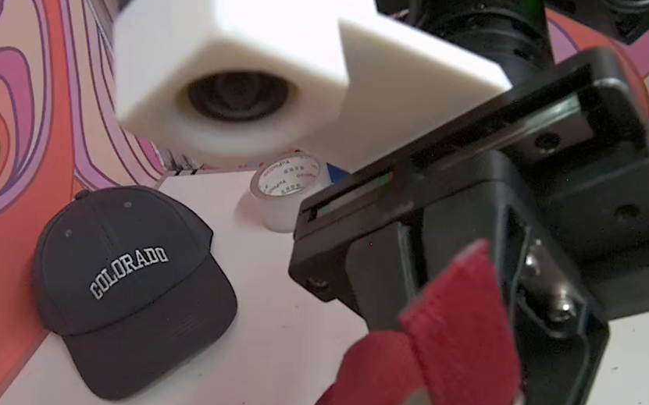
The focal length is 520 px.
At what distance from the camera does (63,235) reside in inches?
21.54

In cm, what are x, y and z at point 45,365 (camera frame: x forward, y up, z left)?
(56.1, -16.2, 29.2)

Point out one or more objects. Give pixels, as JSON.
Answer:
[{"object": "strap", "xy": [456, 314]}]

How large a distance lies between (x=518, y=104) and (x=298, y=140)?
2.40 inches

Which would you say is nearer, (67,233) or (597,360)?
(597,360)

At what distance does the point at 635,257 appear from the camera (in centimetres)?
13.7

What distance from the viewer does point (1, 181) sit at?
608 millimetres

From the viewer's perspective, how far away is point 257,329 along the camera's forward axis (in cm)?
52.5

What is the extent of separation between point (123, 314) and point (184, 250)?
0.287ft

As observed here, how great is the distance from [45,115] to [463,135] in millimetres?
660

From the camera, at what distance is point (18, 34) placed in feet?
2.112

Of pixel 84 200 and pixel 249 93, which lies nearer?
pixel 249 93

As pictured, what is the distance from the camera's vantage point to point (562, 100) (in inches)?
4.88

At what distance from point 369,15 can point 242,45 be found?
1.35 inches

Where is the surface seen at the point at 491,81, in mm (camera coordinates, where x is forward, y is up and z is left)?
(128, 28, -41)

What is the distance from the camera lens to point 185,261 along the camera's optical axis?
0.571 metres

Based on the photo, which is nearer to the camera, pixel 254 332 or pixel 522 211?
pixel 522 211

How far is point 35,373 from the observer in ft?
1.818
